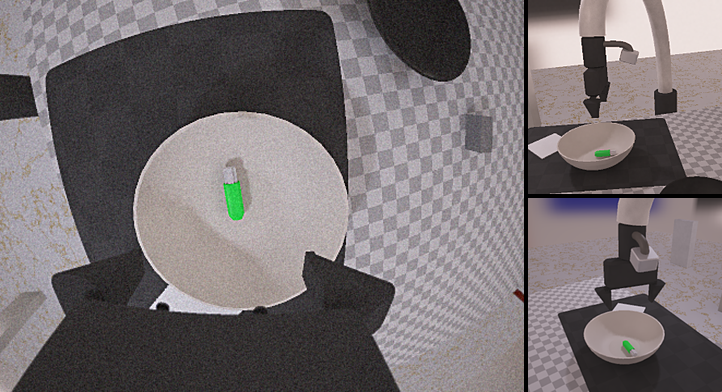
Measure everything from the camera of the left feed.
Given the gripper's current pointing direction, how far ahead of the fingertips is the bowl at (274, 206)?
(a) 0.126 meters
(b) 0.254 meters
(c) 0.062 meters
(a)
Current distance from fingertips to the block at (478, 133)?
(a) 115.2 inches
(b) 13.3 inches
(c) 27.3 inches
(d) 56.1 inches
(b)
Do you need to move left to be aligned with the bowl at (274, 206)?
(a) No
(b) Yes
(a)
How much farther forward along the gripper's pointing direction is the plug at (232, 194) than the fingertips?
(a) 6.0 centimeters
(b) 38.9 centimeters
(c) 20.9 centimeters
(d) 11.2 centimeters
(d)
